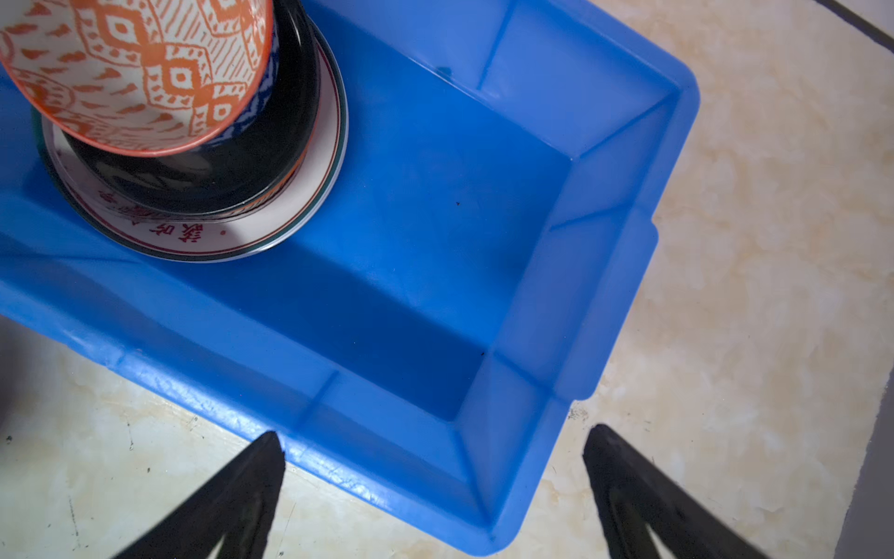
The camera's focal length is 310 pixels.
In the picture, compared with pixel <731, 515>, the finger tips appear higher.
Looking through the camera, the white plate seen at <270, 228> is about 8.0 in away.
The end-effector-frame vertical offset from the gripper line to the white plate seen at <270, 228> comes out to 0.7 in up.
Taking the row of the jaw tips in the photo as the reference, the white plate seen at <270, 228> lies above it.
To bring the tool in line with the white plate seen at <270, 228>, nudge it left.
